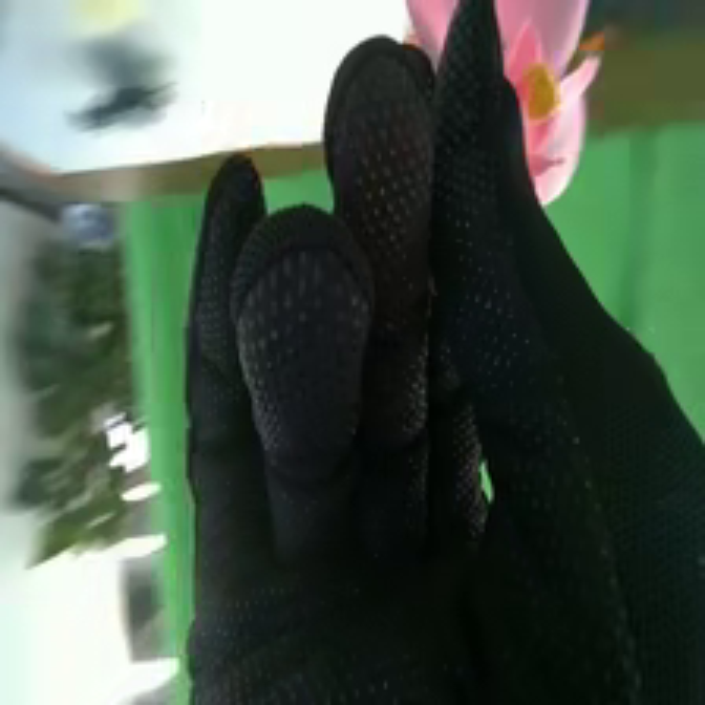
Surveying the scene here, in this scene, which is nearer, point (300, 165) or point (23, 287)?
point (300, 165)

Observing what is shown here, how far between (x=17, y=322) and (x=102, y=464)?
2.361ft

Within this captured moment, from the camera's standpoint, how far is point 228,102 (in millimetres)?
251

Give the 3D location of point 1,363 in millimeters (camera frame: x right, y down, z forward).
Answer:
(-2217, 47, 2211)

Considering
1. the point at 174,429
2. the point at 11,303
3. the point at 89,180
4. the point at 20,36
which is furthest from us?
the point at 11,303

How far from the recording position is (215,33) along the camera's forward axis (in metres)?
0.197

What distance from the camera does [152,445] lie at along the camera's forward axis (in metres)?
1.170

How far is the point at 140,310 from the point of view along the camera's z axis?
116.4cm

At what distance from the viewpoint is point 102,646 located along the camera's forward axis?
289.9 centimetres

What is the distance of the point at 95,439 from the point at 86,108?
2892 millimetres

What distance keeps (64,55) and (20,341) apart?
2.901 m

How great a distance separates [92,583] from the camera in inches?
108.74

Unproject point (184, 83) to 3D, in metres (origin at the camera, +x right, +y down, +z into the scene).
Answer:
(-0.111, -0.097, 0.228)

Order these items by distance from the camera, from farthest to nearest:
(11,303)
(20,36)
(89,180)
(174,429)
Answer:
(11,303) → (174,429) → (89,180) → (20,36)

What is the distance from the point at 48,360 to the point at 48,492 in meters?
0.508

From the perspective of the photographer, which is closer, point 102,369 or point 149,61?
point 149,61

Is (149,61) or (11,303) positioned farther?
(11,303)

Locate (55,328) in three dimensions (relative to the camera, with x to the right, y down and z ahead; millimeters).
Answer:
(-2002, -80, 2344)

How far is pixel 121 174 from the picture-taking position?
0.312 meters

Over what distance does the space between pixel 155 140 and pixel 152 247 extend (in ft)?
3.378

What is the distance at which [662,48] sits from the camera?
264 mm

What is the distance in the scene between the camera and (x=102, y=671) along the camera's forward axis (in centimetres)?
292.3

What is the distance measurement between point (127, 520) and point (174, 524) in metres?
1.870
